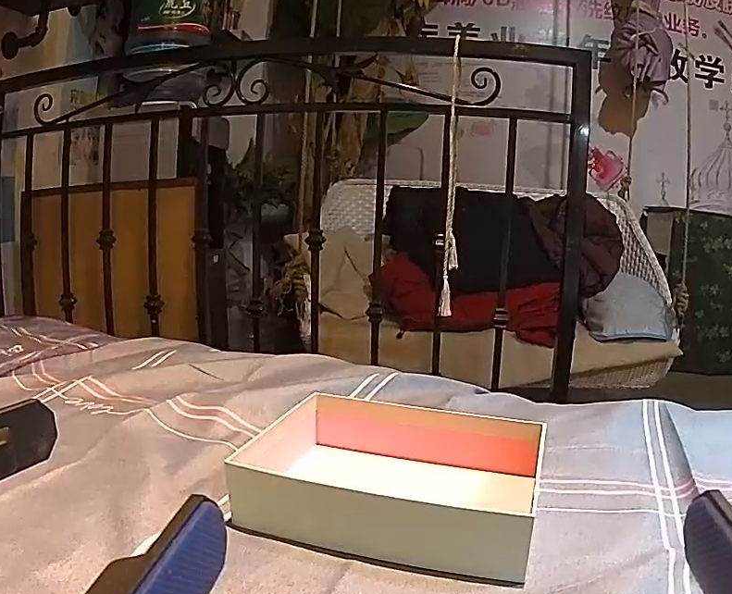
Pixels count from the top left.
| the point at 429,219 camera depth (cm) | 172 |
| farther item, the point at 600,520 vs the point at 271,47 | point at 271,47 |
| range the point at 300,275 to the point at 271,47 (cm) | 73 |
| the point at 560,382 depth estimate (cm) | 99 |
